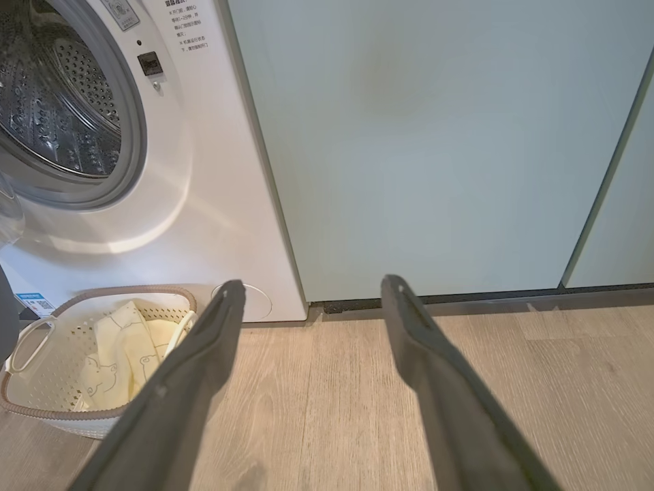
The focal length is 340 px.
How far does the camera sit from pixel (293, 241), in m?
0.503 meters

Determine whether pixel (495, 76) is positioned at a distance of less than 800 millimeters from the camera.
yes

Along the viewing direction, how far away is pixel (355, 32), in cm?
32.4 centimeters

